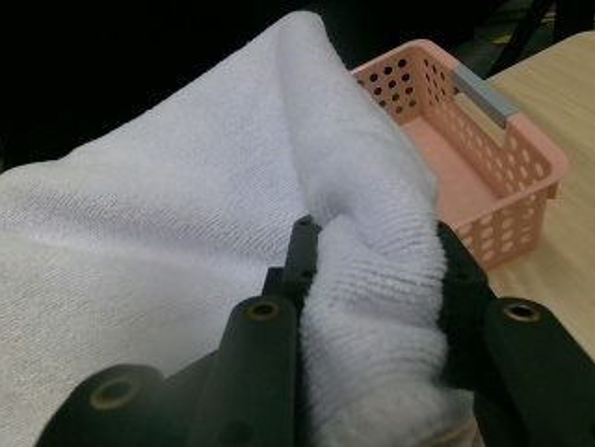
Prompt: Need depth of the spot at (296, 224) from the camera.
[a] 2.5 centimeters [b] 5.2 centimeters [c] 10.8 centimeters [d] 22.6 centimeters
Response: c

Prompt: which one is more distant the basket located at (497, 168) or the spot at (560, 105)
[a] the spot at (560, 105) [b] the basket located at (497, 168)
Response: a

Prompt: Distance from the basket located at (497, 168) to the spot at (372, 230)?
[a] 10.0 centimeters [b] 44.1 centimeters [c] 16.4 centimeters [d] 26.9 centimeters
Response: d

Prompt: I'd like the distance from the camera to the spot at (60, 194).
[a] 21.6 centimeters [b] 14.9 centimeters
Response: b

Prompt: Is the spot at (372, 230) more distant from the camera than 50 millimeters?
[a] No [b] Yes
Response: b

